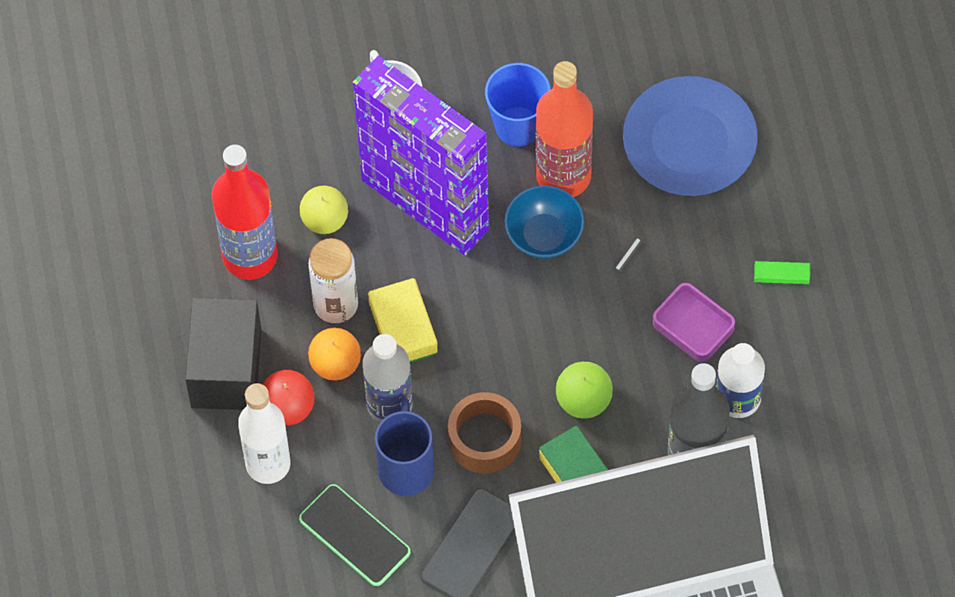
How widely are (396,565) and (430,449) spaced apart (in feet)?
0.539

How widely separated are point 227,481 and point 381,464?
22.1 centimetres

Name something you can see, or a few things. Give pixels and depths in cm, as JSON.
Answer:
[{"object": "bottle", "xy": [741, 379], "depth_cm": 521.9}, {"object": "mug", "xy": [404, 452], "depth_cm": 529.8}]

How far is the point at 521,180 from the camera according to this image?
17.950ft

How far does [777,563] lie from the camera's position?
17.153ft

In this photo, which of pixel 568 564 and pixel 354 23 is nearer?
pixel 568 564

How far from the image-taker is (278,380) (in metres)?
5.277

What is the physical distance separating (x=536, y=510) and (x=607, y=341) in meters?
0.359

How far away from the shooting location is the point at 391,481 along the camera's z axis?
524.4 cm

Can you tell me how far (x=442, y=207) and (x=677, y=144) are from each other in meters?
0.369

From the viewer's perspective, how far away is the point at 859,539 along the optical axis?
17.194 ft

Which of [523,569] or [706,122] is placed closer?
[523,569]

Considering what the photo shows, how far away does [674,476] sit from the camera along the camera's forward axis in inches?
201.43

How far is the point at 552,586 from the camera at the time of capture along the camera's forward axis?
5162 millimetres

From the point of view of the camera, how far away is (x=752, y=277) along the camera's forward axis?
17.731 feet

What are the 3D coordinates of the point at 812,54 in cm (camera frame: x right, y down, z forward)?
(47.1, -34.3, 554.8)

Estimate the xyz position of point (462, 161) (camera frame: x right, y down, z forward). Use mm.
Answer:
(-20, -179, 5165)
